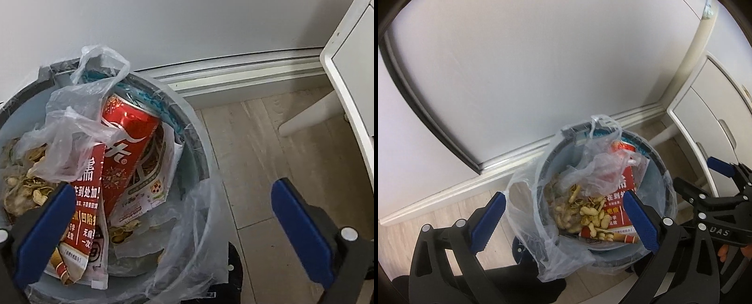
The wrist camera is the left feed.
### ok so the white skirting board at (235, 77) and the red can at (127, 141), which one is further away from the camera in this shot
The white skirting board sits farther back.

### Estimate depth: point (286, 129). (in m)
Estimated at 0.553m.

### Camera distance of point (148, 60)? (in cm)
Roughly 45.4cm from the viewpoint.

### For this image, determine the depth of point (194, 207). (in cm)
I'd estimate 19.7cm.

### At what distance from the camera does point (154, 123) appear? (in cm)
I'd say 23.3cm.

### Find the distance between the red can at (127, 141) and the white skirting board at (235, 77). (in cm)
Around 37.1cm, point to point.

